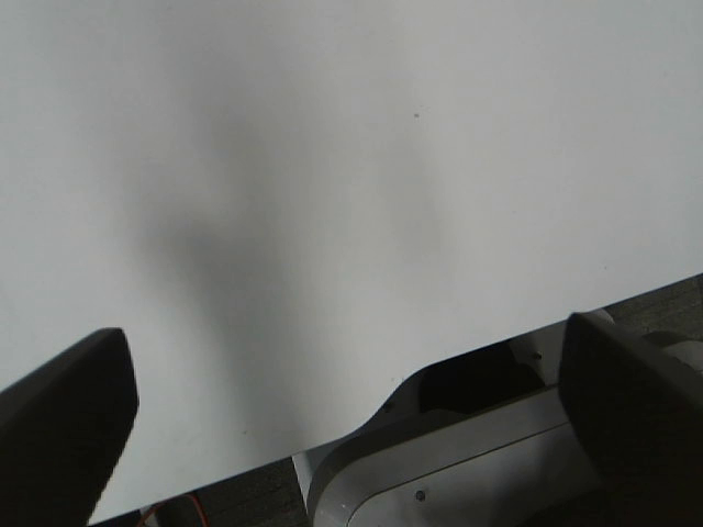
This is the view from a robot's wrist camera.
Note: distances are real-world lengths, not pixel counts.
<question>How far is it from pixel 22,253 over to pixel 456,201? Tell me briefly.</question>
<answer>About 22.0 centimetres apart.</answer>
<question>Is pixel 434,224 at less than 20 centimetres from the camera? Answer yes or no.</question>
<answer>no</answer>
<question>From the camera's point of view, is pixel 456,201 or pixel 22,253 farther away? Tell me briefly.</question>
<answer>The more distant is pixel 456,201.</answer>
<question>Guess how far pixel 409,190 is from the lens. Tell me briefly.</question>
<answer>Around 29.8 centimetres.</answer>
<question>Pixel 409,190 to pixel 434,224, how far? Tell me briefly.</question>
<answer>I'd say 2.4 centimetres.</answer>
<question>Tell me how far it is between pixel 271,368 and pixel 249,51. Tell me briefly.</question>
<answer>Around 16.3 centimetres, point to point.</answer>
<question>Work out how far pixel 271,368 is from the camera's viewpoint. Tell me briefly.</question>
<answer>Somewhere near 28.8 centimetres.</answer>
